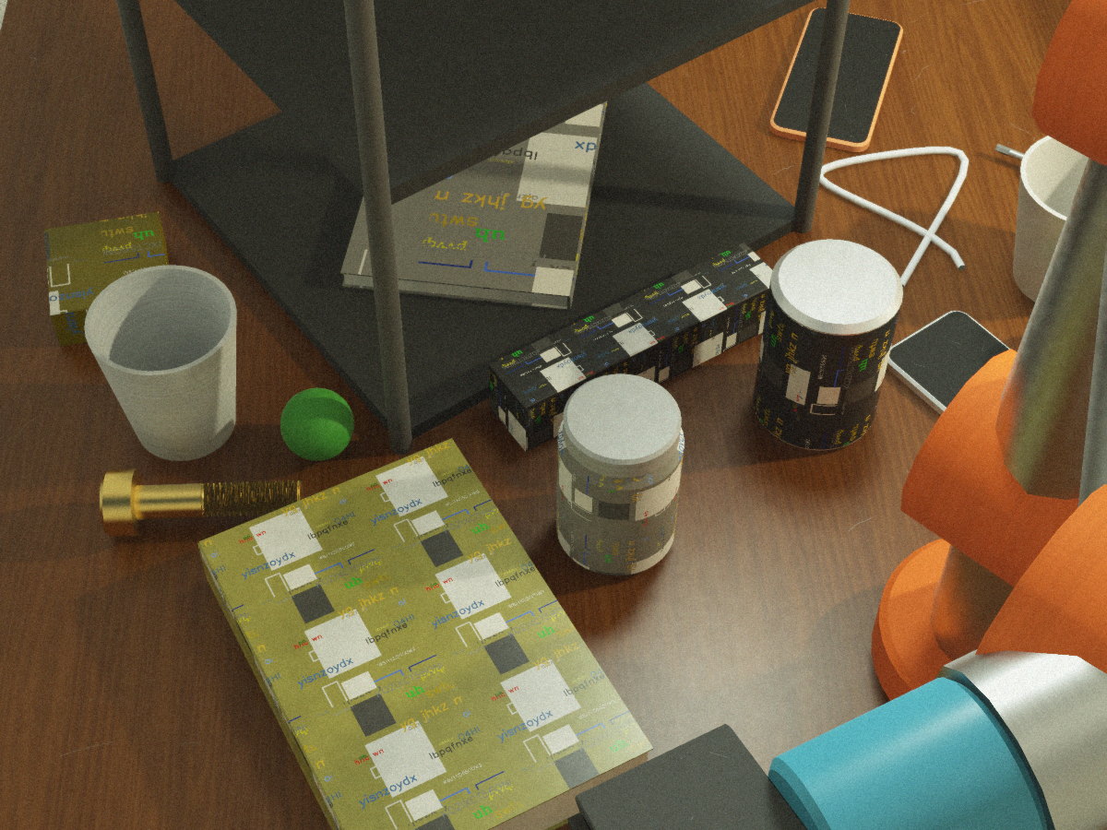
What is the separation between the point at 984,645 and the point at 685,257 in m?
0.57

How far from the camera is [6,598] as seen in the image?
954 millimetres

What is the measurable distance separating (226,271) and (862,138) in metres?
0.44

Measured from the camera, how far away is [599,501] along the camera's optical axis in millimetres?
910

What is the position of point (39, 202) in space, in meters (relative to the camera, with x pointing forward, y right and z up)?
(1.158, -0.346, 0.143)

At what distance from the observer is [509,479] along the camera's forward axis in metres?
1.01

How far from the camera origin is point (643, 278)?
1.10 metres

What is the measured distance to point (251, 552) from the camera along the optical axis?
0.93 m

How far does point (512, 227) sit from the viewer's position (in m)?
1.11

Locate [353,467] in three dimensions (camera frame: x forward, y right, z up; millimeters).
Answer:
(1015, -118, -31)

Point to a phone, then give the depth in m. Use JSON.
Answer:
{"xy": [853, 85], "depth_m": 1.230}

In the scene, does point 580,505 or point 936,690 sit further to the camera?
point 580,505

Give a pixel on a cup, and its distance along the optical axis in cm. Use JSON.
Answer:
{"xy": [166, 337], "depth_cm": 102.3}

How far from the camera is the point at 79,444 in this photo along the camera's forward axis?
1.02 meters

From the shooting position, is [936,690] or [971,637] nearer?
[936,690]

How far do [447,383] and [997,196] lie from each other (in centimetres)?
40.7

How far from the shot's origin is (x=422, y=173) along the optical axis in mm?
881

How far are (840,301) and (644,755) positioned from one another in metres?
0.28

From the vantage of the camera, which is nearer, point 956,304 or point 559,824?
point 559,824
